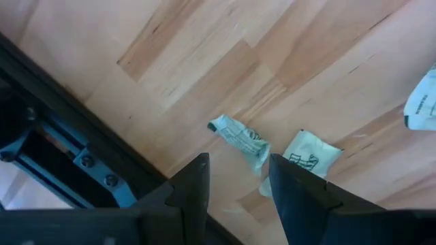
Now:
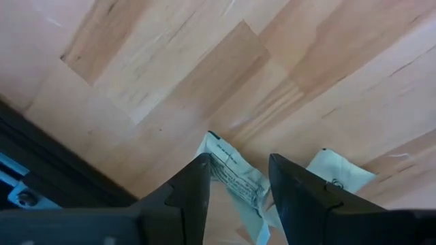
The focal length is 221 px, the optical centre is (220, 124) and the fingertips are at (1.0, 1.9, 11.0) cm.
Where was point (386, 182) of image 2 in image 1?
[353, 157]
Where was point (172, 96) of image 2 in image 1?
[192, 91]
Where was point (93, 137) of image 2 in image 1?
[132, 120]
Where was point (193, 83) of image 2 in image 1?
[207, 81]
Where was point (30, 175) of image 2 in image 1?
[90, 145]
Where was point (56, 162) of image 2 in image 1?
[105, 138]
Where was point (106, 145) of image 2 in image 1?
[141, 127]
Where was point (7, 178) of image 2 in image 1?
[73, 148]
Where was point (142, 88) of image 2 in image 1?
[171, 84]
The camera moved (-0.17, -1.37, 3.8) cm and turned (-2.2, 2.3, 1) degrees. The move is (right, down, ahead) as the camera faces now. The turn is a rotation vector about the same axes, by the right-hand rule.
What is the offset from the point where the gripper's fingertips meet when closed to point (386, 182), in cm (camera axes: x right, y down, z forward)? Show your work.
In image 1: (353, 157)
Lens distortion: small
Corrected for the turn = (353, 157) rotated by (2.2, -2.3, -1) degrees = (341, 146)
Disparity in x = 341 - 386 = -45 px
Pixels from centre = 341 - 220 = 121 px
Depth = (focal length * move right - pixels from centre * move ahead) / disparity = (221 * (-0.17) - 121 * 3.8) / (-45) = (-37.57 - 459.8) / (-45) = -497.37 / (-45) = 11.1 cm
Right of the camera: about 8.5 cm
Down from the camera: about 2.9 cm
From the fingertips = (right, down, depth) - fingertips = (8.5, 2.9, 11.1) - (1.0, 1.9, 11.0) = (7.5, 1.0, 0.1) cm
Between the fingers? no
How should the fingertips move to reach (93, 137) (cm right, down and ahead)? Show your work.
In image 1: (132, 120)
Lens distortion: small
Corrected for the turn = (132, 120) rotated by (2.2, -2.3, -1) degrees = (121, 113)
Disparity in x = 121 - 93 = 28 px
Pixels from centre = 121 - 220 = -99 px
Depth = (focal length * move right - pixels from centre * move ahead) / disparity = (221 * (-0.17) - (-99) * 3.8) / 28 = (-37.57 - (-376.2)) / 28 = 338.63 / 28 = 12.1 cm
Right of the camera = (x - centre x) * depth / focal length = (93 - 220) * 12.1 / 221 = -7.0 cm
Down from the camera = (y - centre y) * depth / focal length = (137 - 124) * 12.1 / 221 = 0.7 cm
From the fingertips = (right, down, depth) - fingertips = (-7.0, 0.7, 12.1) - (1.0, 1.9, 11.0) = (-8.0, -1.2, 1.1) cm
Between the fingers? no
